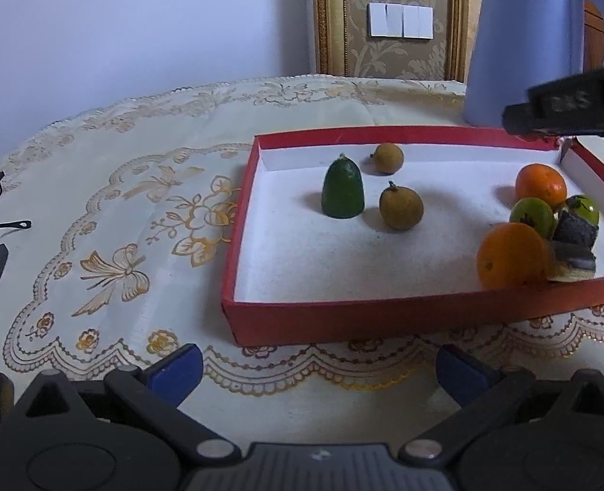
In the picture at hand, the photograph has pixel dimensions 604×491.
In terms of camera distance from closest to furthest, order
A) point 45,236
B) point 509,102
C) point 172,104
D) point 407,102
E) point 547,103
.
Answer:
point 547,103 → point 45,236 → point 509,102 → point 407,102 → point 172,104

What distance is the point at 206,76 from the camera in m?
0.834

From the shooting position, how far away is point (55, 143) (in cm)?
48.0

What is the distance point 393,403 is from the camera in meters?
0.141

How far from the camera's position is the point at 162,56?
77.5 centimetres

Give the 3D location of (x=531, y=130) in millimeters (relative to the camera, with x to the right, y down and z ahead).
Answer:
(96, -50, 122)

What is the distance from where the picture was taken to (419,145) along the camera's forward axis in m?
0.293

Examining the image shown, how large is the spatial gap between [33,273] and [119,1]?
81.1cm

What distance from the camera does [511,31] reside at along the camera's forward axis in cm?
28.6

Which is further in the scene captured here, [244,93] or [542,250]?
[244,93]

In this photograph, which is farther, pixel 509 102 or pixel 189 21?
pixel 189 21

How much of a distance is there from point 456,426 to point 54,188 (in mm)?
443

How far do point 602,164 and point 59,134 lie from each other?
0.791 m

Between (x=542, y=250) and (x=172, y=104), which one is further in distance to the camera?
(x=172, y=104)

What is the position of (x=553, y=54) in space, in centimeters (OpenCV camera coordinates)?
(26.9, -21.3, 27.3)

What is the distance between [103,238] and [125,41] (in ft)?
2.517

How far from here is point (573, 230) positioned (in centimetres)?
17.6

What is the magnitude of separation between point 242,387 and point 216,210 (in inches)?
5.91

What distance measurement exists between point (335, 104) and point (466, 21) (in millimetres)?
609

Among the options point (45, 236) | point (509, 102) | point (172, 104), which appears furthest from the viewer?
point (172, 104)

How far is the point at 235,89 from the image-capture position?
549 mm

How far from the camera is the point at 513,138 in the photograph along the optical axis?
0.943 feet

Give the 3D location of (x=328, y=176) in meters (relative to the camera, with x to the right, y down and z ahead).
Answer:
(0.018, -0.047, 0.236)
